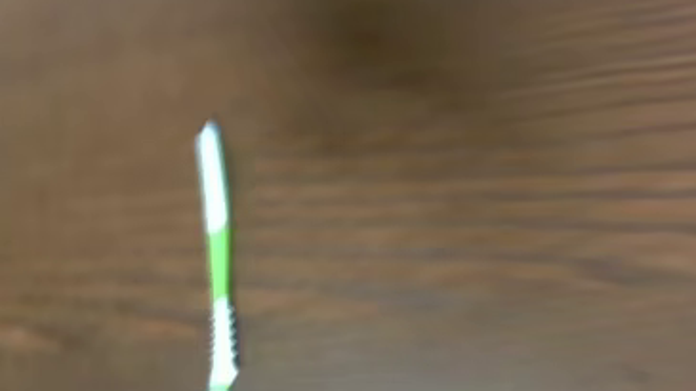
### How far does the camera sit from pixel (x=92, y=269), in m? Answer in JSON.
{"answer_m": 0.288}

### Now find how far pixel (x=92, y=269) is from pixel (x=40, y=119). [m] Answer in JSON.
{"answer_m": 0.084}

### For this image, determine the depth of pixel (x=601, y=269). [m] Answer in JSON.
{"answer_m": 0.269}

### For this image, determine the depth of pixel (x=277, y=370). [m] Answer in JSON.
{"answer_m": 0.274}

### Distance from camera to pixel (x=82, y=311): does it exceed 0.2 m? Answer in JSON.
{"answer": true}

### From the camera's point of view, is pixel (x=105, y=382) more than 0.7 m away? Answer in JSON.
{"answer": false}

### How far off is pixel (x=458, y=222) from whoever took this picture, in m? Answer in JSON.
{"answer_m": 0.277}

